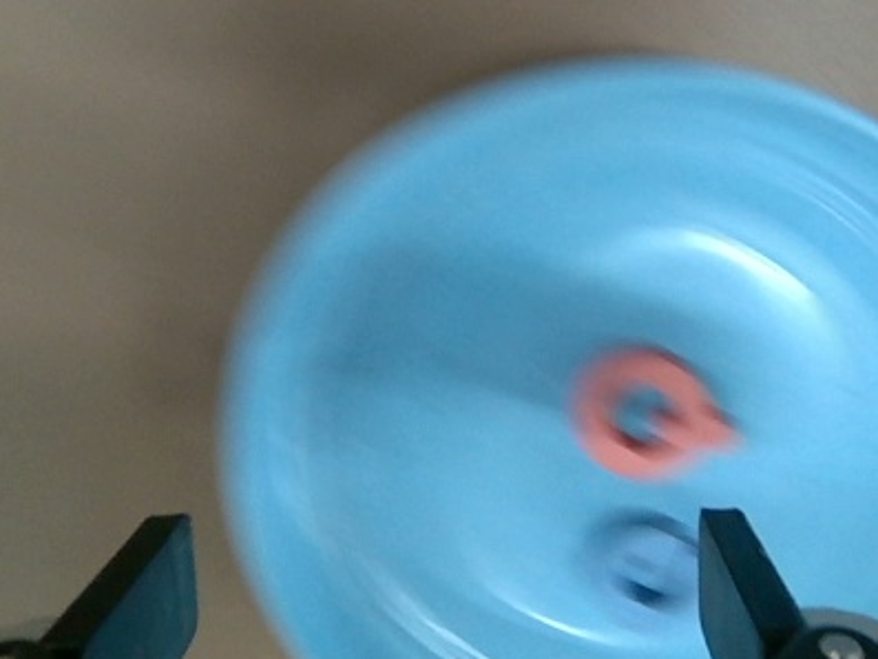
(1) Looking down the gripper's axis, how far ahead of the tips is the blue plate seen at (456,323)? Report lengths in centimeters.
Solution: 5.3 centimeters.
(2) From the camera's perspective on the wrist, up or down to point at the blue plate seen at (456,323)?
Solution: Up.
